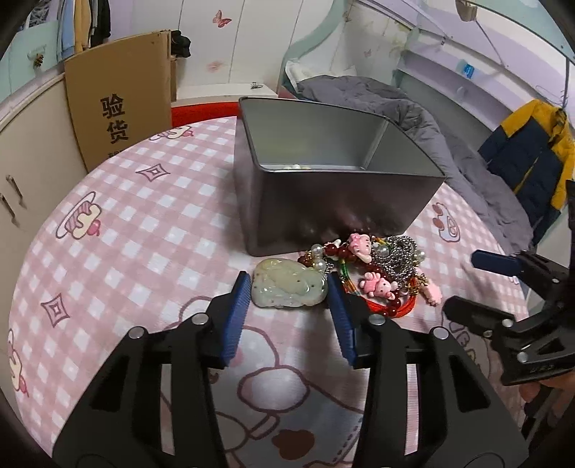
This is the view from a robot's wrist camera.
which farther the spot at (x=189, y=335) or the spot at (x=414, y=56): the spot at (x=414, y=56)
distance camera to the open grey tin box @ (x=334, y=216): 12.9 cm
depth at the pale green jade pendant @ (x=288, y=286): 12.1 cm
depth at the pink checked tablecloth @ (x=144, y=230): 13.2 cm
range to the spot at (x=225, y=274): 12.8 cm
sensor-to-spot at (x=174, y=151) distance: 19.2 cm
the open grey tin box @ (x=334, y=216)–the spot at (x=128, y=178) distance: 17.7 cm
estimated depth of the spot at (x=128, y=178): 15.8 cm
